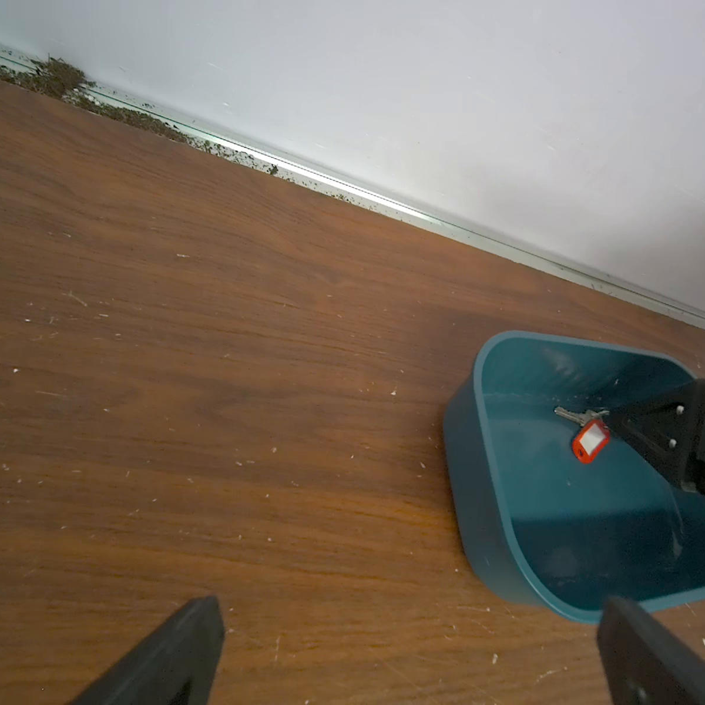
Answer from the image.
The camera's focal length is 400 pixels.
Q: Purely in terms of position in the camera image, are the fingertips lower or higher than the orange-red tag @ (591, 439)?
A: lower
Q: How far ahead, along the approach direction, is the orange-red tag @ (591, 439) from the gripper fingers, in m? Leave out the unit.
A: 0.211
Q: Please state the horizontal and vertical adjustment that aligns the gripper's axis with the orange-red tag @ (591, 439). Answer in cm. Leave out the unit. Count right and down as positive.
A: [+15.8, +10.2]
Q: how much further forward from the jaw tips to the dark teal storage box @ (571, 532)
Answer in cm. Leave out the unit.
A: 15.4
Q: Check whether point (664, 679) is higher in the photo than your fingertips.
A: no
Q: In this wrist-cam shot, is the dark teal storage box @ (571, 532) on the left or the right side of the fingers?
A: right
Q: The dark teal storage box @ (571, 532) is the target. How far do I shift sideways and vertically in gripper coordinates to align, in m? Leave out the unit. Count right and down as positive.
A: [+0.127, +0.140]
